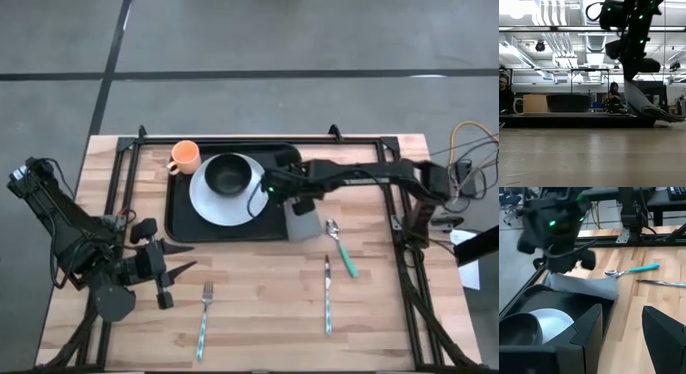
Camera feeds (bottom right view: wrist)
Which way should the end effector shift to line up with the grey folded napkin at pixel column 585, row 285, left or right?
left
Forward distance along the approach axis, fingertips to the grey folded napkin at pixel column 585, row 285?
14.7 inches
